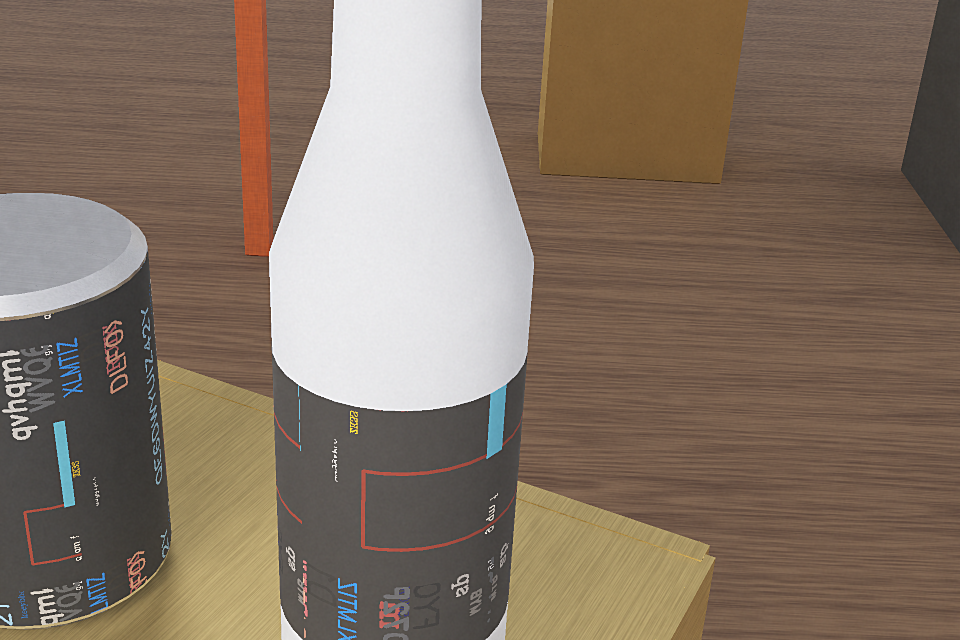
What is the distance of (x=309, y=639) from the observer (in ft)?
1.041

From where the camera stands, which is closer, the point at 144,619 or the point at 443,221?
the point at 443,221

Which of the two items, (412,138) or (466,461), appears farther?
(466,461)

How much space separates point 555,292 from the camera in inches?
95.71

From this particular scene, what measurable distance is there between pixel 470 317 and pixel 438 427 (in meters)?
0.027

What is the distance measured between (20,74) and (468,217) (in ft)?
11.126

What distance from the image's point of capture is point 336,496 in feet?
0.952

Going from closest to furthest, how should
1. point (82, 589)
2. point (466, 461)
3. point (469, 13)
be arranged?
point (469, 13), point (466, 461), point (82, 589)

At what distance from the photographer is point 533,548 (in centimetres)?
41.9

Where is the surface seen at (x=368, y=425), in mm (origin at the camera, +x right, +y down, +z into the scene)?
(-24, 23, 278)

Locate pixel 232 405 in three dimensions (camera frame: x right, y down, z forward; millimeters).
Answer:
(-94, 32, 484)

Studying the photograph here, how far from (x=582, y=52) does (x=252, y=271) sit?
2.935 feet

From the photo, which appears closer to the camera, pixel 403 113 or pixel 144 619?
pixel 403 113

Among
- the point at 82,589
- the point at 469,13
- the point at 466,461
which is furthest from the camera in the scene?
the point at 82,589

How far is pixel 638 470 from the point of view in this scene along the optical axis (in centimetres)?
193.3

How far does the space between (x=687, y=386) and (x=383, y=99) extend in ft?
6.357

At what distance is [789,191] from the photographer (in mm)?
2928

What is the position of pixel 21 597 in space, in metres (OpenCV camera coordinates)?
(-0.130, 0.079, 0.363)

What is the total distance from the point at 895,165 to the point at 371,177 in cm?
304.5

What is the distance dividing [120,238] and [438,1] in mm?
145

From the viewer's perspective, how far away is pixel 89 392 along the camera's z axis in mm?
343

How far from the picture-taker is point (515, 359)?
0.289 m

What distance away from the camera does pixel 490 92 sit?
3434mm
